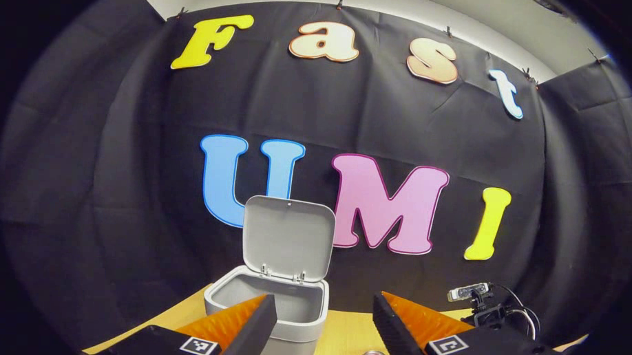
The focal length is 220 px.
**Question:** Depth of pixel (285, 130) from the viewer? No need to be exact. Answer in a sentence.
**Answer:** The camera is separated from pixel (285, 130) by 0.63 m.

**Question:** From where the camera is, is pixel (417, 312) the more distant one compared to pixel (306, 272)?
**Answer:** No.

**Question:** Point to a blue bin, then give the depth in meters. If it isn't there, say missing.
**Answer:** missing

